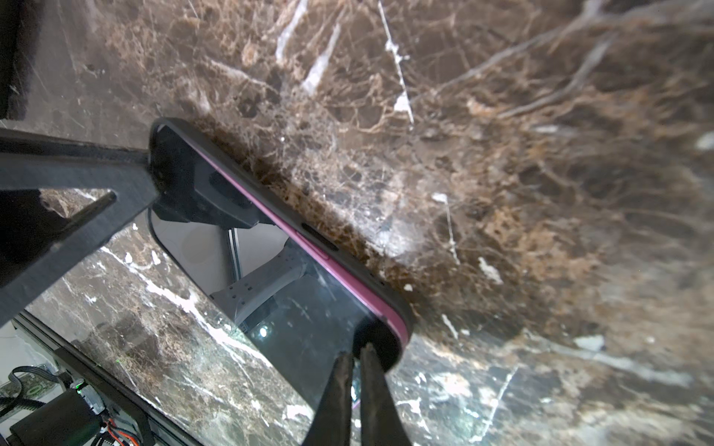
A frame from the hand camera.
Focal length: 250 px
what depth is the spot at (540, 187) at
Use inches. 2.9 inches
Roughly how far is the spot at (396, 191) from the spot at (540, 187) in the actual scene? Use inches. 1.7 inches
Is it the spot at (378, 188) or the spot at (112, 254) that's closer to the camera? The spot at (378, 188)
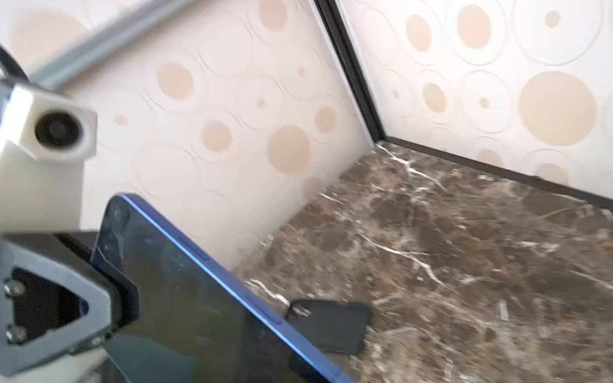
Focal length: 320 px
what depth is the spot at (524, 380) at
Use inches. 11.3 inches
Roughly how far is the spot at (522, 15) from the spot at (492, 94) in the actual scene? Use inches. 4.7 inches
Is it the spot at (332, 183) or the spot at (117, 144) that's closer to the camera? The spot at (117, 144)
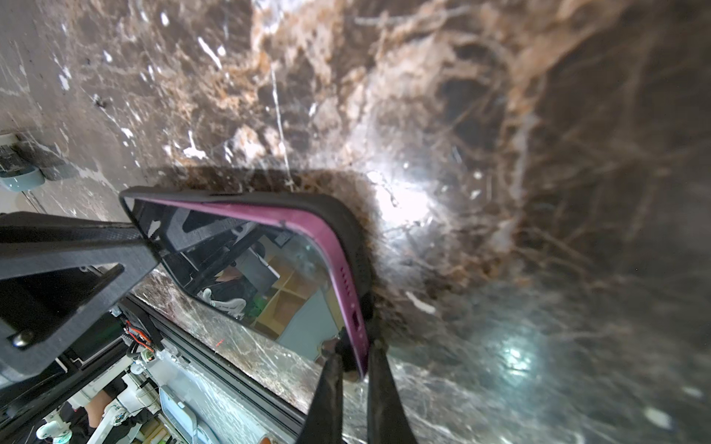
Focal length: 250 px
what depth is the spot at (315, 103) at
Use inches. 2.6 inches
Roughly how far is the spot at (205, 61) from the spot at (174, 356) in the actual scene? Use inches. 14.9 inches
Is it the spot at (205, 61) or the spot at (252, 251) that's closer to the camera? The spot at (205, 61)
